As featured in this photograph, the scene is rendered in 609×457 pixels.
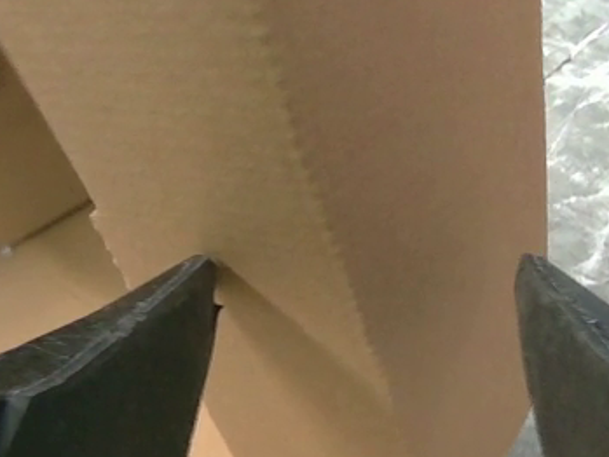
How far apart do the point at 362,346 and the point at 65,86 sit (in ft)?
0.270

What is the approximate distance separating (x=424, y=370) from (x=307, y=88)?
0.089 m

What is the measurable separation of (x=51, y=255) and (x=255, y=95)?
0.945 ft

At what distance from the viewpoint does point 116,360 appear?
0.324ft

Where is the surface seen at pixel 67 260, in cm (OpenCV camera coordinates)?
(-12.1, 1.6, 37.1)

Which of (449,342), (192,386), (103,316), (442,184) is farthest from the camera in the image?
(449,342)

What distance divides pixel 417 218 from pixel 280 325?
41 millimetres

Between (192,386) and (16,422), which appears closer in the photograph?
(16,422)

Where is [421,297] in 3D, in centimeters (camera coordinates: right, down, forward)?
(2.8, 1.6, 16.3)

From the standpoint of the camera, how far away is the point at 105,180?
154 mm

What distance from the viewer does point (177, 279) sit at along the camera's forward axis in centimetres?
12.9

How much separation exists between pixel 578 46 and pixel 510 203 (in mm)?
255

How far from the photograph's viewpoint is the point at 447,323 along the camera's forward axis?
176 millimetres

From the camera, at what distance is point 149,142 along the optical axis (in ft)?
0.452

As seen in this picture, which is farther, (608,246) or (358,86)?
(608,246)

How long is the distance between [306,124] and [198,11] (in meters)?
0.026

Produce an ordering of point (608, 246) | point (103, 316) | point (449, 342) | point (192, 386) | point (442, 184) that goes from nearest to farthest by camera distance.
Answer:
point (103, 316)
point (192, 386)
point (442, 184)
point (449, 342)
point (608, 246)

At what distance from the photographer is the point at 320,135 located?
12.3cm

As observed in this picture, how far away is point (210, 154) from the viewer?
13.2 centimetres

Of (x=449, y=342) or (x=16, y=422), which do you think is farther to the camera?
(x=449, y=342)

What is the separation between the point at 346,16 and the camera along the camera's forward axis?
117 millimetres

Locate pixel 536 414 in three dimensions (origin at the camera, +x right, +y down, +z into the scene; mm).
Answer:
(43, 34, 125)

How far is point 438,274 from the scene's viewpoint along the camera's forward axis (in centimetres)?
16.5
